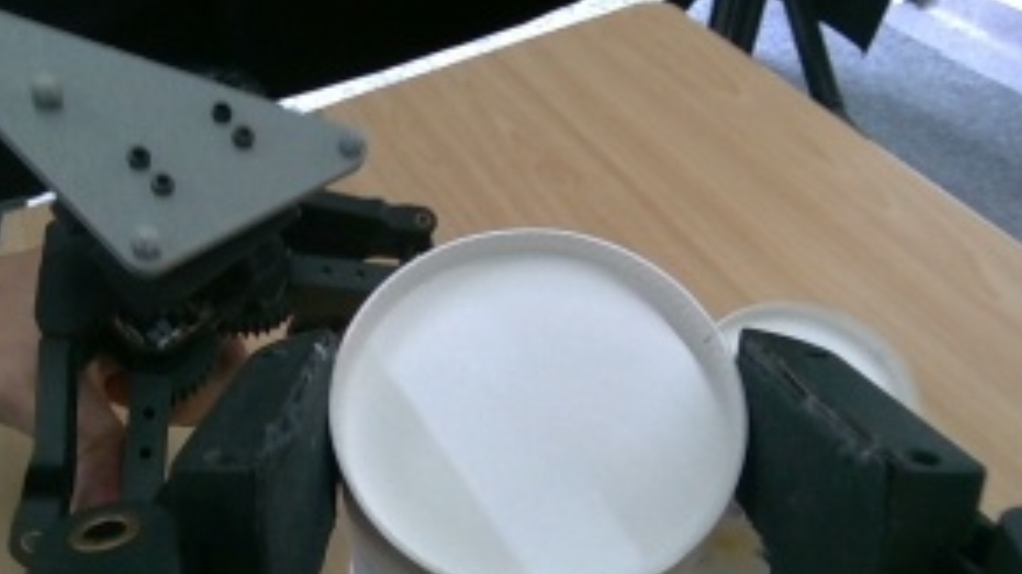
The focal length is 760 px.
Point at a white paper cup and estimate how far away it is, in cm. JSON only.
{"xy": [537, 414], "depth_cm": 9.2}
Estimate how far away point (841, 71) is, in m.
1.58
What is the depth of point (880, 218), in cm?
46.4
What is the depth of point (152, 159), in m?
0.15
